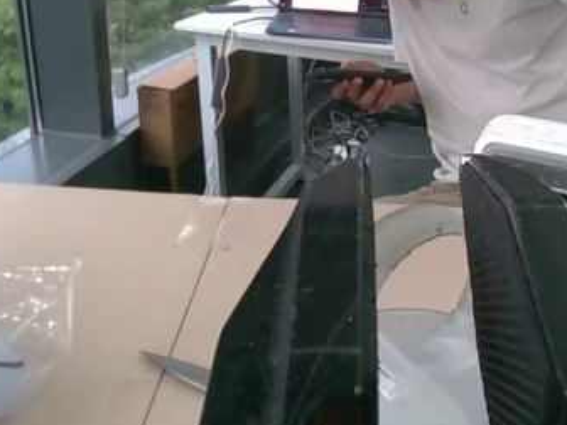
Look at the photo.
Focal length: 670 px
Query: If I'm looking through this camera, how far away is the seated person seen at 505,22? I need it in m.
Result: 0.945
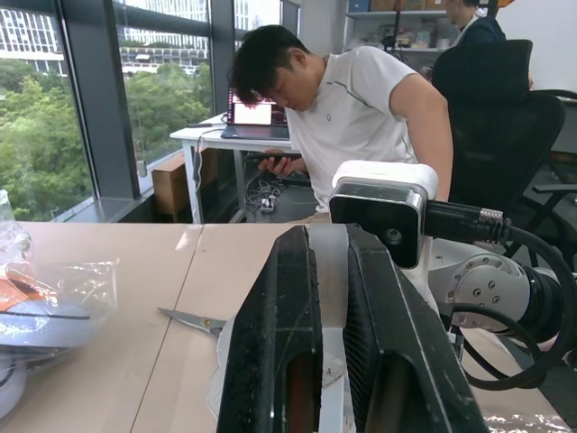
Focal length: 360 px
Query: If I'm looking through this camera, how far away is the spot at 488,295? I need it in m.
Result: 0.235
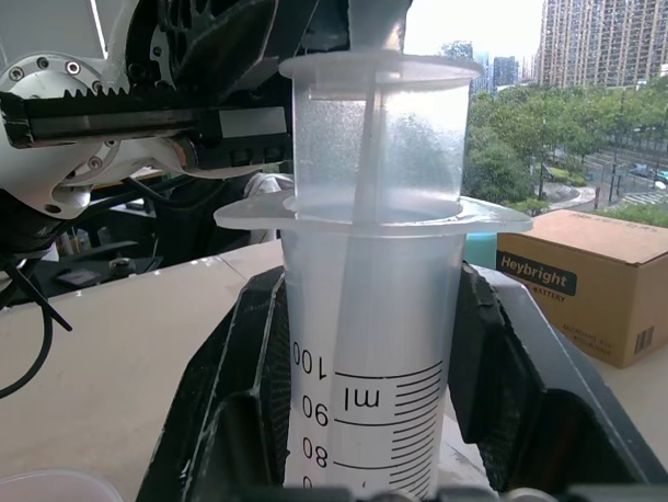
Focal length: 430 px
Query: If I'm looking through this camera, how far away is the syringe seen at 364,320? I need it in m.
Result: 0.075
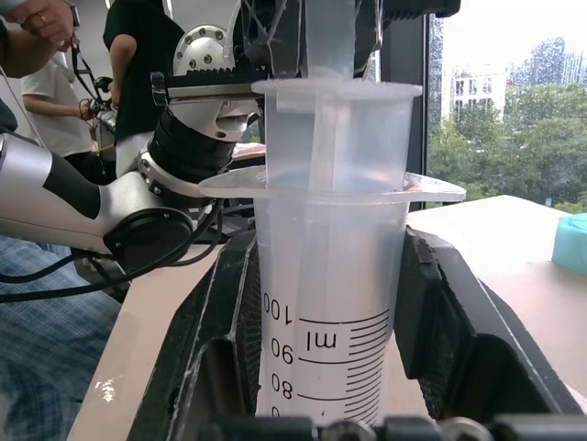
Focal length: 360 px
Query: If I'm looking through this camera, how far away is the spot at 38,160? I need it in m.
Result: 0.246
